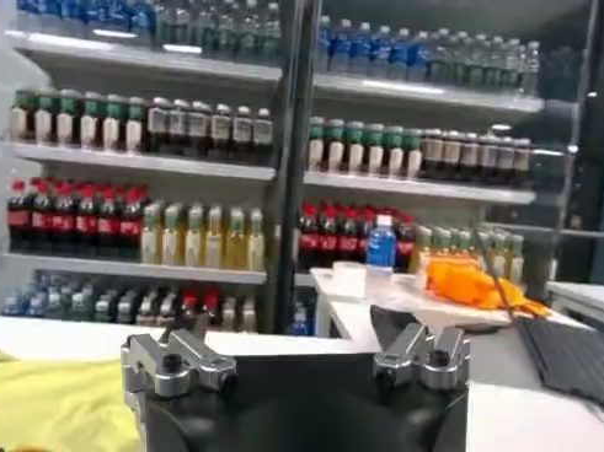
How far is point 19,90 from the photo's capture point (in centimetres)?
128.9

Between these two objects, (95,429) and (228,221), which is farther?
(228,221)

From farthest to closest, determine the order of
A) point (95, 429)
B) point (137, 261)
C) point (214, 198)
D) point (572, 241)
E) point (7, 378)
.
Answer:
1. point (572, 241)
2. point (214, 198)
3. point (137, 261)
4. point (7, 378)
5. point (95, 429)

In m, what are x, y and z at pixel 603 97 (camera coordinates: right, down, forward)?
(1.719, -0.733, 2.405)

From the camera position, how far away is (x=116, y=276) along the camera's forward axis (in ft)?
5.054

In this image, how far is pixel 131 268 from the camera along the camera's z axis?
4.322 feet

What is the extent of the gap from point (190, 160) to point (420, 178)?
0.831 metres

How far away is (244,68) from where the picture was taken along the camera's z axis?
54.41 inches

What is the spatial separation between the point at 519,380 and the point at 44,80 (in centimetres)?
176.4

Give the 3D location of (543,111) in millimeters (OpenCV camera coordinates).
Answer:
(904, -432, 1573)

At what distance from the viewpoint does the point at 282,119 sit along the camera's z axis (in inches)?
51.23

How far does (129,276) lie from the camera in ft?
5.076

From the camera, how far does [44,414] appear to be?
0.374 meters

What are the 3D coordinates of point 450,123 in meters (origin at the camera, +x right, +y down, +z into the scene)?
(0.599, -0.414, 1.681)

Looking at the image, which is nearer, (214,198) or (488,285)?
(488,285)

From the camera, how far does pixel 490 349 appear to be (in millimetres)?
735

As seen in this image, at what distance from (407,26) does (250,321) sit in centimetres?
123.1

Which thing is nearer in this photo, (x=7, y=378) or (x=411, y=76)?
(x=7, y=378)

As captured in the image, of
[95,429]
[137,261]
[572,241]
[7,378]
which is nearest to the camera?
[95,429]

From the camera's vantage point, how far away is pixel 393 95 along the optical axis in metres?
1.494

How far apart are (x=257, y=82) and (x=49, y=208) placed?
32.65 inches

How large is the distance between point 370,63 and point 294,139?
18.08 inches

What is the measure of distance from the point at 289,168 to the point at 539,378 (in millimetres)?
868
